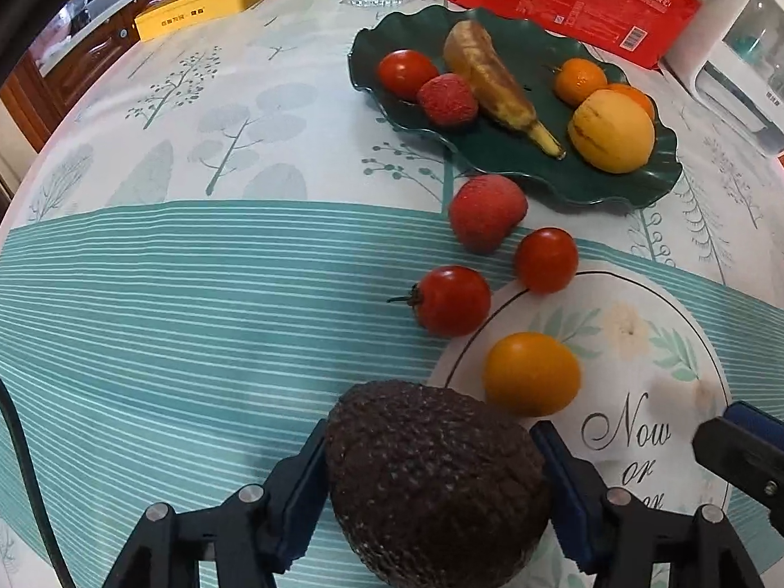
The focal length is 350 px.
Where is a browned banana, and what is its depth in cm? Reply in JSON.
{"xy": [498, 84], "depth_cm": 14.7}
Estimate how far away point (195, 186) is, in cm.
14.4
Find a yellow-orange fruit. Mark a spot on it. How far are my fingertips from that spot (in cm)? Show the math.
Where the fingertips would meet: pixel (429, 428), depth ≈ 13.1 cm
Yellow-orange fruit: pixel (531, 372), depth ≈ 11.4 cm
Ahead = object depth − fingertip depth = 11.4 − 13.1 = -1.7 cm
Right of the fingertips ≈ 3.4 cm
Down from the fingertips ≈ -2.3 cm
Total distance = √(ahead² + right² + down²) = √((-1.7)² + 3.4² + (-2.3)²) = 4.4 cm
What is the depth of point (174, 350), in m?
0.121
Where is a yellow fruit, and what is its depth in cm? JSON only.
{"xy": [612, 130], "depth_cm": 14.4}
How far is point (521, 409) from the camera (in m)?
0.118
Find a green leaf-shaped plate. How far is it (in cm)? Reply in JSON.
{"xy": [618, 182], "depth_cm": 17.1}
